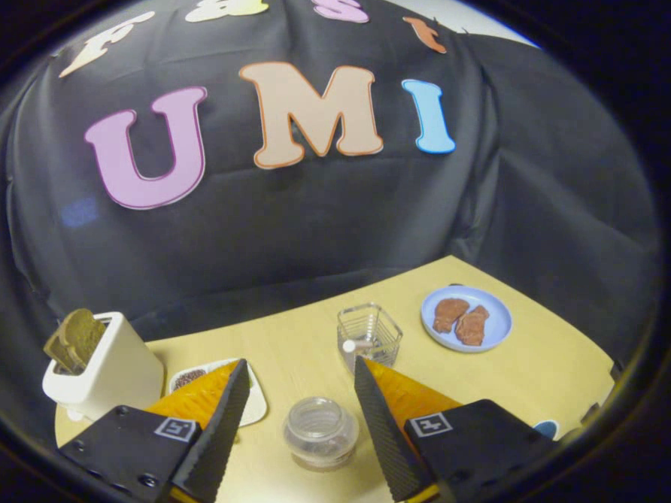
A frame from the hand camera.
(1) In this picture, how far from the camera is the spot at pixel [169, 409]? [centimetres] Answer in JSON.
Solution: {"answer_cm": 7}
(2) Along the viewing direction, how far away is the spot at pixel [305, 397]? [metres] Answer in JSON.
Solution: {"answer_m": 0.30}
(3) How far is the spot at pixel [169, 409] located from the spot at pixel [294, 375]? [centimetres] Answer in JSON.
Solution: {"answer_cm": 31}
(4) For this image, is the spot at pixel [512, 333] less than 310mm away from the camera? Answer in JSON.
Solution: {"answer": false}
